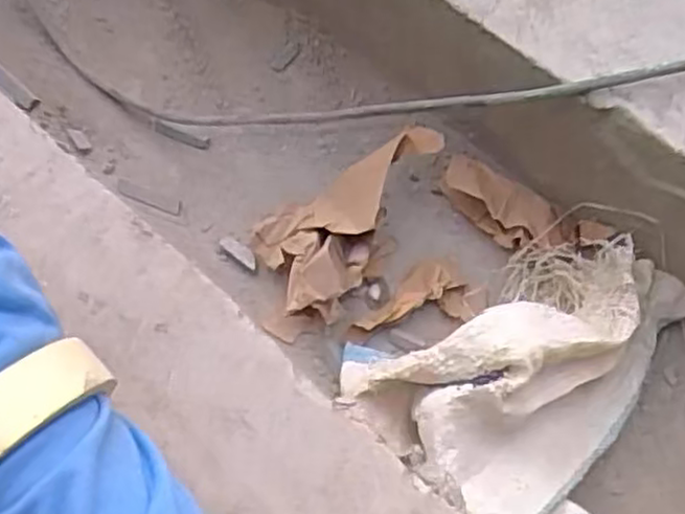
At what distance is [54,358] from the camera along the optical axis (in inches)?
12.58

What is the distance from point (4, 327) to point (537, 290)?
49.7 cm

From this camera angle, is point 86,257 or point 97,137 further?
point 97,137

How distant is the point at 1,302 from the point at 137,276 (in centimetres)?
15.5

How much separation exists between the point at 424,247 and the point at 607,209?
6.93 inches

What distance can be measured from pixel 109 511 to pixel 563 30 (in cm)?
48.5

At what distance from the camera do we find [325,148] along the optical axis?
0.75 meters

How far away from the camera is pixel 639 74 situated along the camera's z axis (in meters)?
0.55

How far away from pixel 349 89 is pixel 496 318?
0.34 m

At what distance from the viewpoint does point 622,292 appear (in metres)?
0.62

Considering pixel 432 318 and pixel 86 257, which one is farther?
pixel 432 318

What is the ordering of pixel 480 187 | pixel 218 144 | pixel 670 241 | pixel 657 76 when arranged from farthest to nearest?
pixel 218 144 > pixel 480 187 > pixel 670 241 > pixel 657 76

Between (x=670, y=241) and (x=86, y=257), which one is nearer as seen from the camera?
(x=86, y=257)

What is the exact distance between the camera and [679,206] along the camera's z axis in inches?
22.63

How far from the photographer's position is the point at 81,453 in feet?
0.94

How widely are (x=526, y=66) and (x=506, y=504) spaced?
0.33 m

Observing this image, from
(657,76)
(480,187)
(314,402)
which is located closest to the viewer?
(314,402)

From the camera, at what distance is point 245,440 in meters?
0.42

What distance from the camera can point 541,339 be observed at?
559 mm

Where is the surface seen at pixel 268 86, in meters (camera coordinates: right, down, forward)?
(-0.079, -0.183, 0.809)

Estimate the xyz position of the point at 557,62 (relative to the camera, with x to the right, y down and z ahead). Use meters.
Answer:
(0.166, -0.150, 0.574)

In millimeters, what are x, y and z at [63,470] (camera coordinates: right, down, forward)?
(-102, 78, 278)

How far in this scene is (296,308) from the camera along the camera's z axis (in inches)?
26.22
